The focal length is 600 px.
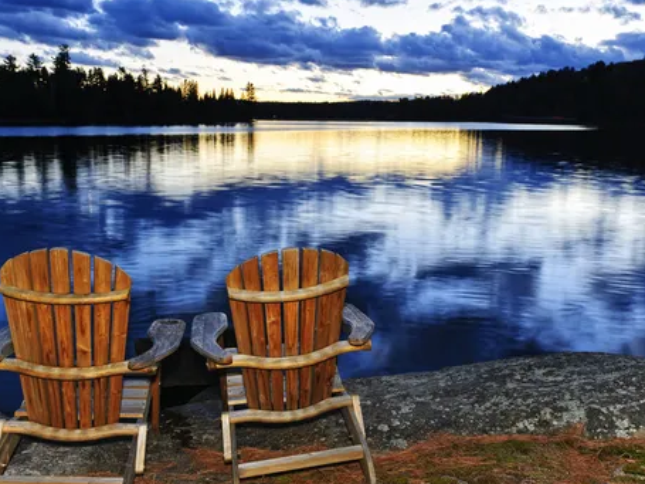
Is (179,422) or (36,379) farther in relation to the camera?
(179,422)

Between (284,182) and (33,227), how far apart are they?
56.6 ft

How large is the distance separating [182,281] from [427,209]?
14391 millimetres

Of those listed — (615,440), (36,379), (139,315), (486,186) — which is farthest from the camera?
(486,186)

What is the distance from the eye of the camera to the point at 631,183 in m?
35.0

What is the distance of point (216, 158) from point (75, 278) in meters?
50.8

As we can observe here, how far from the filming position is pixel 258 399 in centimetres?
442

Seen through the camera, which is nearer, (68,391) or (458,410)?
(68,391)

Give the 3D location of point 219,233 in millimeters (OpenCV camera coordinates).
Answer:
(-3498, -289, 20167)

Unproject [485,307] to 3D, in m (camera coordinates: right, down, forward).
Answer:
(3.34, 1.34, 12.53)

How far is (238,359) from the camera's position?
13.6 ft

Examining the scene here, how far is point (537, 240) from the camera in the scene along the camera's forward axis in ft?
64.7

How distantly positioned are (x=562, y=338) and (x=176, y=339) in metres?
8.63

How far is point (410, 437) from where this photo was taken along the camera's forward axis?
5365mm

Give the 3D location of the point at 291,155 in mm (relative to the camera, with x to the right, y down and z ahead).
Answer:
(-3186, -8799, 60880)

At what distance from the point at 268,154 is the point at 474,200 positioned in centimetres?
3743

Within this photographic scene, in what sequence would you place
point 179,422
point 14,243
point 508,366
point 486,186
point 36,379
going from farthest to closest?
point 486,186, point 14,243, point 508,366, point 179,422, point 36,379

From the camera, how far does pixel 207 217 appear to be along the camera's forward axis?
76.0 feet

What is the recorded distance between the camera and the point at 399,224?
22.2 meters

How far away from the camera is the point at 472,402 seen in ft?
19.4

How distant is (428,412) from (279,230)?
15.4m

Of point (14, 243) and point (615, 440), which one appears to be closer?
point (615, 440)

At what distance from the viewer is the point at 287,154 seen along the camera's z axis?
207 ft
